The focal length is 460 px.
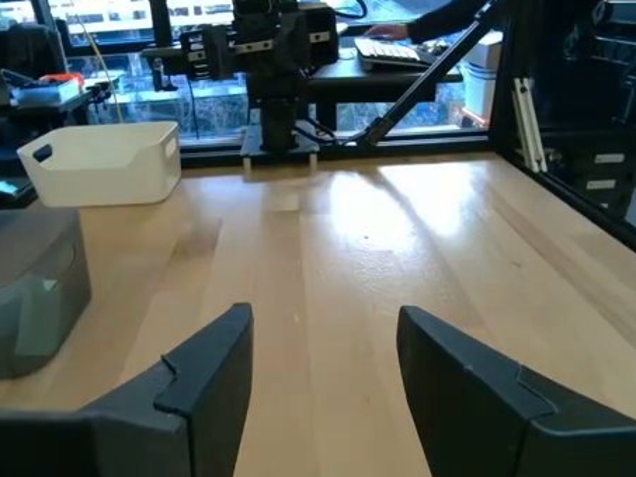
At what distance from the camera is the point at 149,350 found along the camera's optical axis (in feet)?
1.15

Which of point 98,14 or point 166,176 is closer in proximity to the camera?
point 166,176

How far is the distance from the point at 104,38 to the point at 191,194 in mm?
3224

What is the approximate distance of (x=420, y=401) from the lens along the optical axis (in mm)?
91

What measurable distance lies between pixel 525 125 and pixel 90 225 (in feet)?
2.08

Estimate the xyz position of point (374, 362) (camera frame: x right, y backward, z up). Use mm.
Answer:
(41, -337, -92)

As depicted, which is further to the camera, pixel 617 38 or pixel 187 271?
pixel 617 38

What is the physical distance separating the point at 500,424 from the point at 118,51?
3765 mm

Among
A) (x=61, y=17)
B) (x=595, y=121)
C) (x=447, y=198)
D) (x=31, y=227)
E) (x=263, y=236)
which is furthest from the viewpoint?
(x=61, y=17)

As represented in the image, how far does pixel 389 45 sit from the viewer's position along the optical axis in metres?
1.24

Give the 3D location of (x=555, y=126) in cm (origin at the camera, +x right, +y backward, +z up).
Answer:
(39.2, -78.5, 18.5)

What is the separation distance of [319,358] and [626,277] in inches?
12.03

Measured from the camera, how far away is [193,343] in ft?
0.27

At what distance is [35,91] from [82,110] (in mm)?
308

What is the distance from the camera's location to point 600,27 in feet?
2.83

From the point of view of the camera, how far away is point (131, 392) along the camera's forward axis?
62mm

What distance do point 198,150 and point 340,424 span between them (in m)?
0.60

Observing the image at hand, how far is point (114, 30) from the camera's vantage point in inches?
125.71

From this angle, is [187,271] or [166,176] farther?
[166,176]

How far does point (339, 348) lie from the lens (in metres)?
0.35

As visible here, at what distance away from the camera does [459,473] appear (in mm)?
76

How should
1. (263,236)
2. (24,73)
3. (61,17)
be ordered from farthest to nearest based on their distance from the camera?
(61,17) > (24,73) > (263,236)

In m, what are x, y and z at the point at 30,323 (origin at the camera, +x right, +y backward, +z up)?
(-0.213, -0.319, -0.063)
